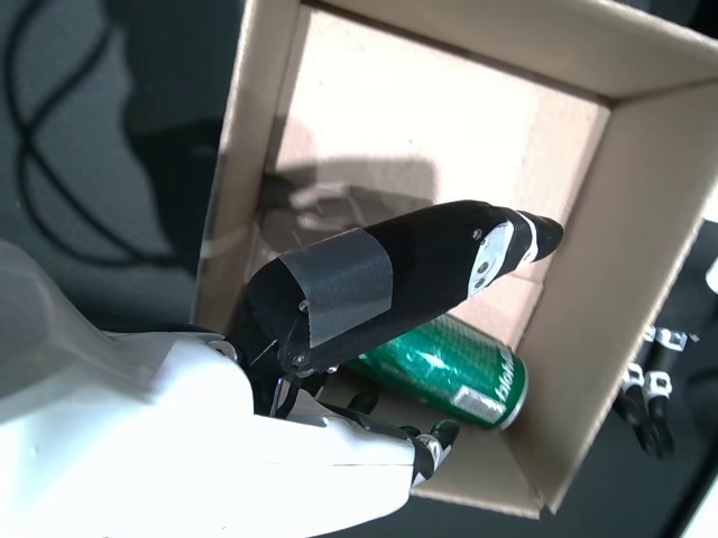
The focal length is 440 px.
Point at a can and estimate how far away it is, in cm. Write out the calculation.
Pixel: (454, 363)
Opposite edges: (427, 402), (463, 323)
Apparent span = sqrt((463 - 427)^2 + (402 - 323)^2) = 87 px
Real span: about 4.9 cm
Depth = focal length * real span / apparent span = 440 * 4.9 / 87 = 24.8 cm
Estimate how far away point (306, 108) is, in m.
0.246
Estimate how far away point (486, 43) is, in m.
0.222
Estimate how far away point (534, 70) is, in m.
0.243
